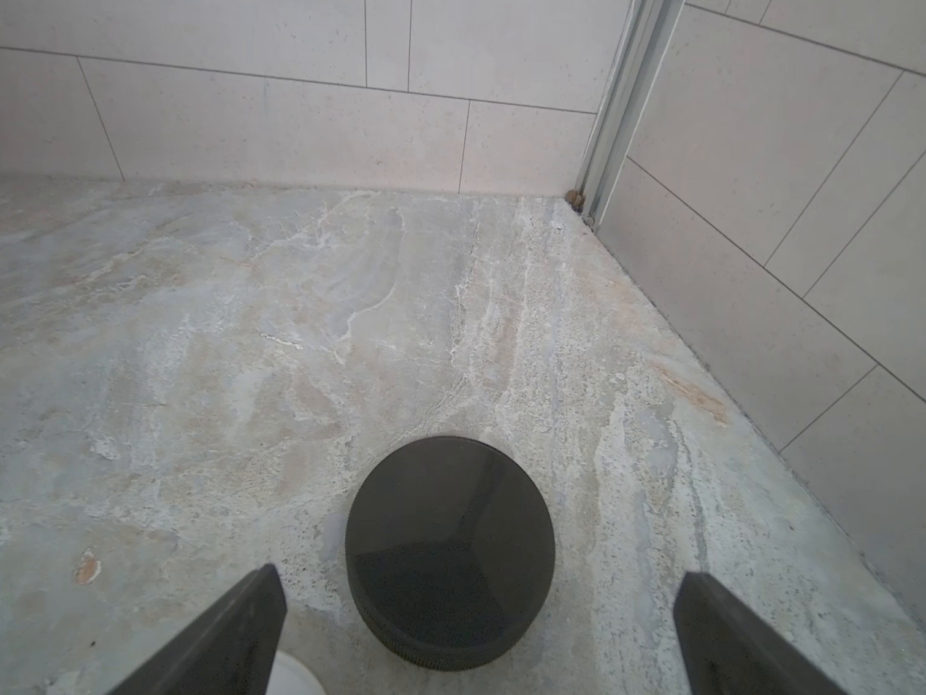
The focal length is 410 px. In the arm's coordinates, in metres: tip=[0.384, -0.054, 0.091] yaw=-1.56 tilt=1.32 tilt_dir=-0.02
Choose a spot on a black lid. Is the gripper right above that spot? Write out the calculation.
Black lid: pixel (449, 538)
Going straight down, the gripper lands at: (449, 678)
Offset right in the picture ≈ -0.004 m
Offset up in the picture ≈ 0.042 m
Picture right, in the arm's axes = (cos(yaw), sin(yaw)) = (cos(-1.56), sin(-1.56)) = (0.011, -1.000)
Picture up, in the arm's axes = (-sin(yaw), cos(yaw)) = (1.000, 0.011)
Move = offset right × picture right + offset up × picture up = -0.004 × (0.011, -1.000) + 0.042 × (1.000, 0.011) = (0.042, 0.004) m
Goal = tip + move = (0.384, -0.054) + (0.042, 0.004) = (0.426, -0.050) m
Length of the move = √(0.042² + 0.004²) = 0.042 m
Lined up (within 0.02 m)? 0.042 ≥ 0.02, so no
